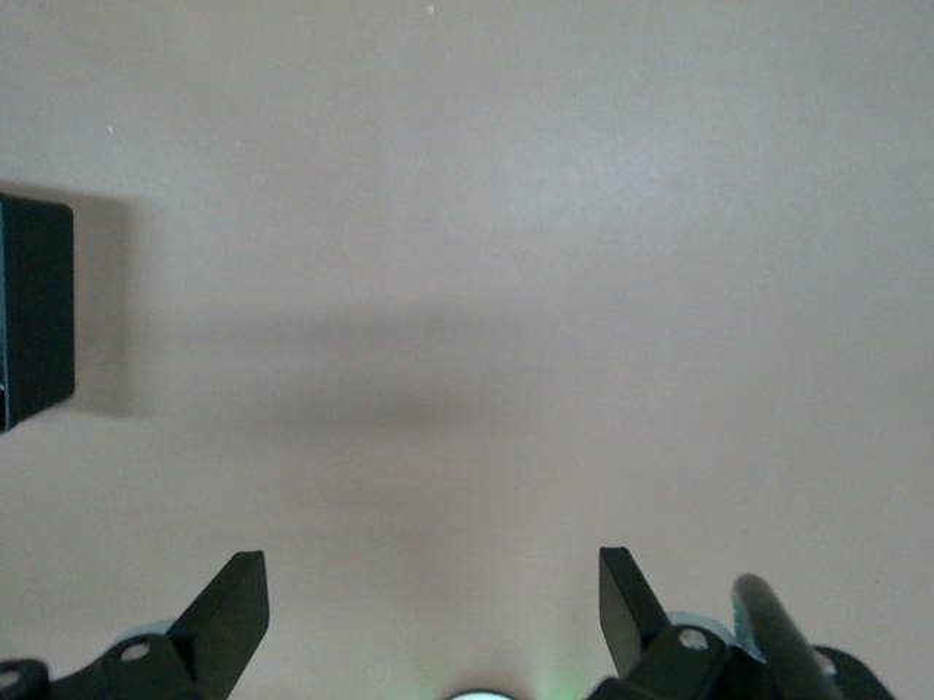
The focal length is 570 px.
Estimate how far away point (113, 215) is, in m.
0.618
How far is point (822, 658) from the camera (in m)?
0.097
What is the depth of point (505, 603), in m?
0.682
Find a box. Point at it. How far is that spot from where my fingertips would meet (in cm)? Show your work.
Where the fingertips would meet: at (433, 557), depth ≈ 16.4 cm
Box: at (34, 312), depth ≈ 57.1 cm
Forward = object depth - fingertip depth = 57.1 - 16.4 = 40.7 cm
Right of the fingertips ≈ -43.5 cm
Down from the fingertips ≈ -10.0 cm
Distance = √(forward² + right² + down²) = √(40.7² + (-43.5)² + (-10.0)²) = 60.4 cm
